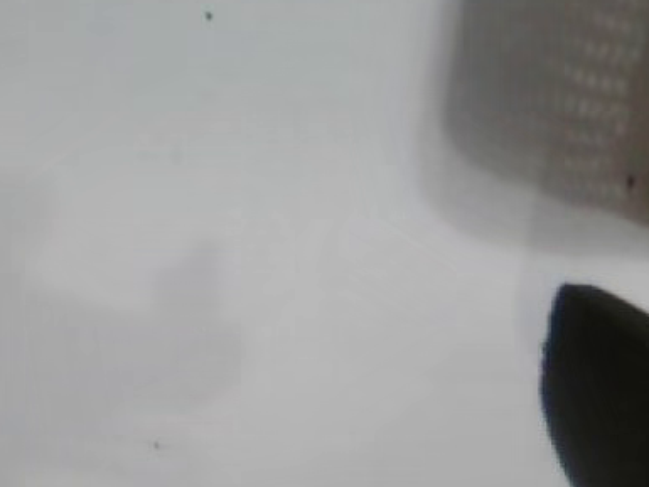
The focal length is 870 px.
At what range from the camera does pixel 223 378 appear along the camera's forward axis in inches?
13.13

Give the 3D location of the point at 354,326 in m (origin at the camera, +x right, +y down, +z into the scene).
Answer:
(0.011, 0.031, 0.332)

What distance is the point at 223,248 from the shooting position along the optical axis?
31.6 cm

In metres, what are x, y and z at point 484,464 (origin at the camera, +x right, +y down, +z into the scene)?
(0.062, 0.086, 0.359)

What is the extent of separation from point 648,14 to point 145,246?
0.633 feet

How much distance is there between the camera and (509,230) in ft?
1.07

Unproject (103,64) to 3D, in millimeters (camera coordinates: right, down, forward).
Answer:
(-75, -61, 290)

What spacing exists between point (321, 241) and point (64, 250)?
0.305ft

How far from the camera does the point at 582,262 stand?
1.093 ft

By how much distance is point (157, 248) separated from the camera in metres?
0.31

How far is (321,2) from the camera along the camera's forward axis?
291 mm

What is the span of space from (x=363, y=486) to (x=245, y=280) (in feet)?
0.33

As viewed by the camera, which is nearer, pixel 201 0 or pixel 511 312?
pixel 201 0

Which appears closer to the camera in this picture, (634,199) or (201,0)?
(201,0)

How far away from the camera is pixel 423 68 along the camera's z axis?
0.30 m

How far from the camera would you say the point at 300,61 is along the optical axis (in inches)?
11.69

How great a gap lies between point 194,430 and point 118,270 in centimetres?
7.1

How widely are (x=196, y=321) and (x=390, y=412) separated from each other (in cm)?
8.4

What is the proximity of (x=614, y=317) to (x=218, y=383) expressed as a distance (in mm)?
239

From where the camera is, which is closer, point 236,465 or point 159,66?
point 159,66

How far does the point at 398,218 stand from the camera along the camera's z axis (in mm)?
319
